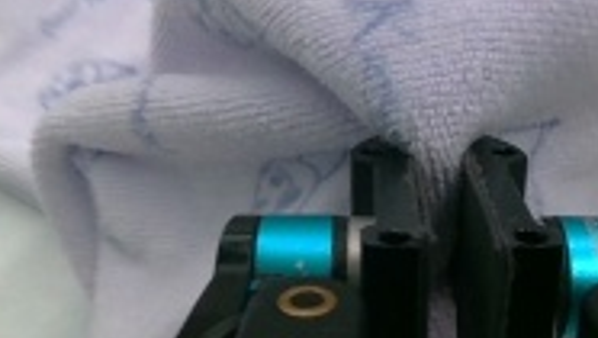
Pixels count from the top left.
Range to the towelling at (454, 14)?
approximately 11.3 cm
The towelling at (454, 14) to the spot at (342, 236), how far?
approximately 4.7 cm
please estimate depth for the spot at (85, 33)
approximately 24.7 cm
From this vantage point, how far off is the spot at (342, 236)?
approximately 8.7 cm
I'd like the distance from the camera to the spot at (310, 82).
approximately 12.7 cm
Which sits closer to the camera, the spot at (380, 159) or the spot at (303, 75), in this frame?
the spot at (380, 159)
Camera-to-spot at (210, 152) range?
approximately 13.6 cm
what depth is the spot at (586, 281) at
approximately 7.9 cm
